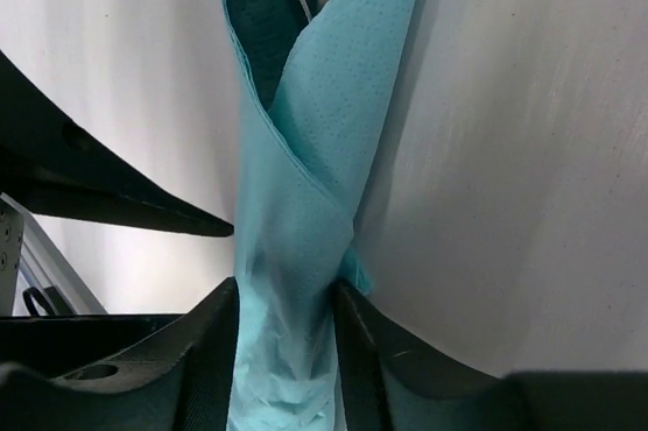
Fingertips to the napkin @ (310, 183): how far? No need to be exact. ~4cm
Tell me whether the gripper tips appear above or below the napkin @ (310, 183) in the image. below
